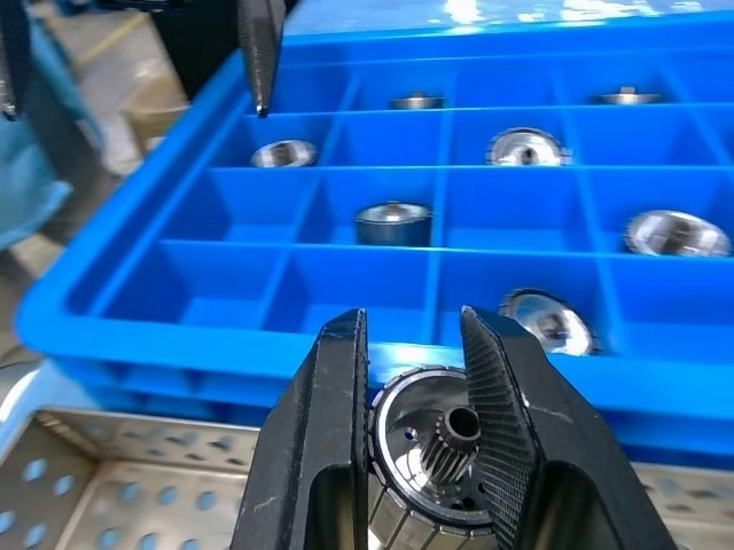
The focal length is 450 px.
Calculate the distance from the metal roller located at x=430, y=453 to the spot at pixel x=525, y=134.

roughly 0.169m

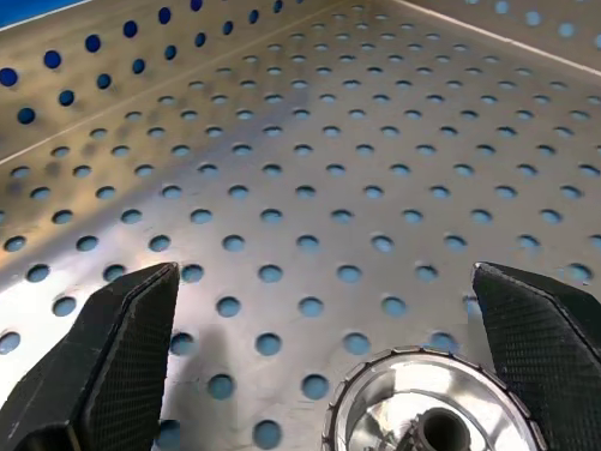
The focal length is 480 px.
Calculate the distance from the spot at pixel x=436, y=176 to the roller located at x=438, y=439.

roughly 0.102m

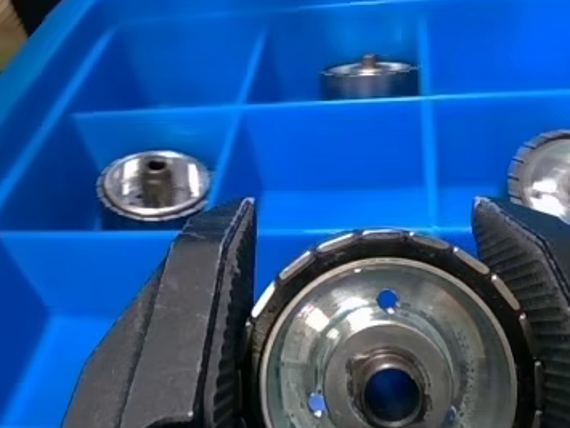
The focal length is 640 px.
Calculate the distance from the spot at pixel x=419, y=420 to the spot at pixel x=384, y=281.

roughly 0.017m

